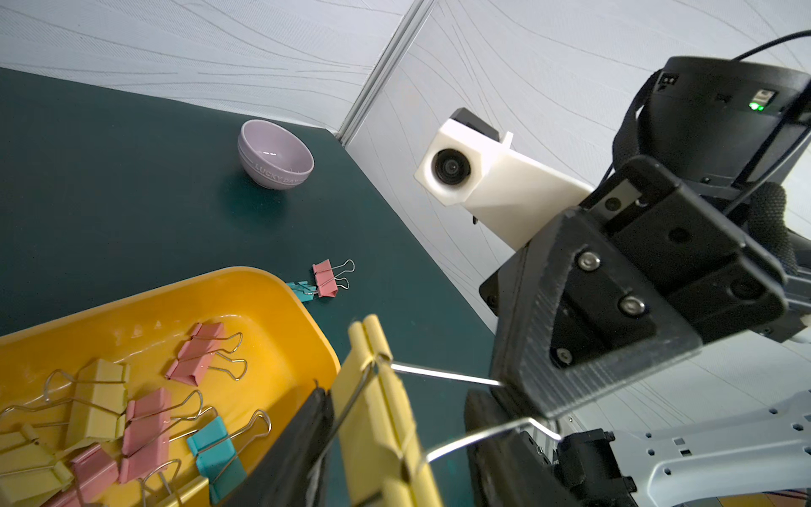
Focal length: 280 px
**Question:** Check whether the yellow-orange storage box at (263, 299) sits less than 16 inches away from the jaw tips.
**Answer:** yes

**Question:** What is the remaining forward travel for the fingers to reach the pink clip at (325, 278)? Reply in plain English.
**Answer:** To be level with the pink clip at (325, 278), the gripper must still advance 11.3 inches.

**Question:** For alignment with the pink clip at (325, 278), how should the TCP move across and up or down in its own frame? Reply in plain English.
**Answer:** Aligning the claw with the pink clip at (325, 278) in the end effector's frame takes 4.3 inches to the left and 5.5 inches down.

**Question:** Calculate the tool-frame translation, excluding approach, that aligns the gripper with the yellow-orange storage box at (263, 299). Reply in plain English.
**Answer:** The alignment correction needed for the yellow-orange storage box at (263, 299) in the gripper's own frame is 5.6 inches to the left and 3.7 inches down.

